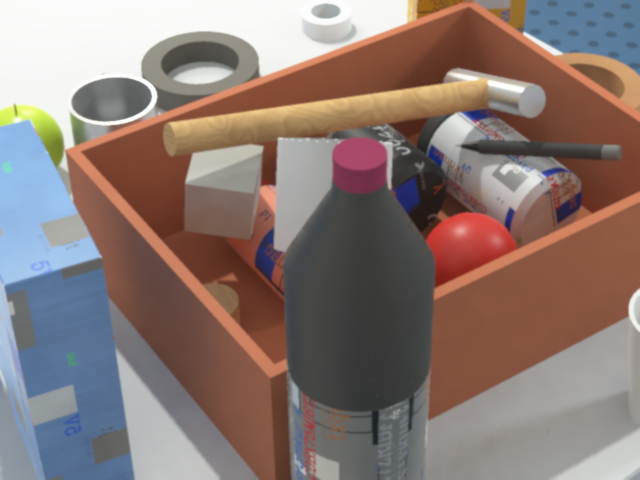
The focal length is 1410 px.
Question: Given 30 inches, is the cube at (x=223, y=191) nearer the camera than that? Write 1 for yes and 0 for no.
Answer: 0

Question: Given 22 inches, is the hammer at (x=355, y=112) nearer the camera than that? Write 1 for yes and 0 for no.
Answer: 0

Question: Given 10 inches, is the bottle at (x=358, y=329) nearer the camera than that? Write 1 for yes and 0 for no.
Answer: 0

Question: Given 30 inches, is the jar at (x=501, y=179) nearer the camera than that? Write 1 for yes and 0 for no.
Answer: 0

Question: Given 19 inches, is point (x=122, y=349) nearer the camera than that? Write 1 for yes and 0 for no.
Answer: 0

